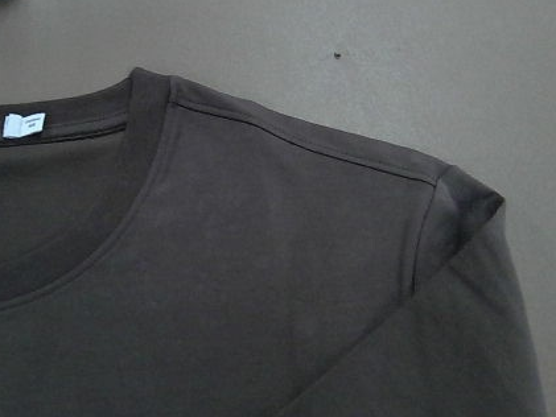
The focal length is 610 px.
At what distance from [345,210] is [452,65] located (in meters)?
0.10

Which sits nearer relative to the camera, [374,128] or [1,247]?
[1,247]

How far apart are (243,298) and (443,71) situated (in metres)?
0.16

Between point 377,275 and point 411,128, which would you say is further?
point 411,128

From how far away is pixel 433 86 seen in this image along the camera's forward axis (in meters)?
0.33

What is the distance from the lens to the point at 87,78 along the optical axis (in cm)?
31.9

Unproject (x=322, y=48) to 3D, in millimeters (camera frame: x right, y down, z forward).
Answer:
(24, -87, 331)

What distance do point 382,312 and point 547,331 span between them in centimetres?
7.5

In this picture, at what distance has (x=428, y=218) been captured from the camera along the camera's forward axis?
1.006ft

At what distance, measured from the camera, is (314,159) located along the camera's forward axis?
0.31m

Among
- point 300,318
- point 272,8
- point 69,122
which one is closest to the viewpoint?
point 300,318

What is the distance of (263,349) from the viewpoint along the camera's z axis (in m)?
0.28

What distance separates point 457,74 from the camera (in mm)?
330

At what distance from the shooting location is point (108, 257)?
293mm

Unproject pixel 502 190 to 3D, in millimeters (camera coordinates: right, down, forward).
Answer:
(110, -9, 312)

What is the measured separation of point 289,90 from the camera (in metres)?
0.32

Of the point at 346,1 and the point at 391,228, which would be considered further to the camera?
the point at 346,1

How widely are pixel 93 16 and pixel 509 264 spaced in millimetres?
252

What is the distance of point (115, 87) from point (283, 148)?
0.314ft

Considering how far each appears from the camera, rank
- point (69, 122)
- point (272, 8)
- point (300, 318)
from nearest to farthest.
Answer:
1. point (300, 318)
2. point (69, 122)
3. point (272, 8)

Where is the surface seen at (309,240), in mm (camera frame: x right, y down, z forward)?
(15, 16, 300)

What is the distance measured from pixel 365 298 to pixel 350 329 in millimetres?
16

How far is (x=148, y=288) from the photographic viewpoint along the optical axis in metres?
0.29
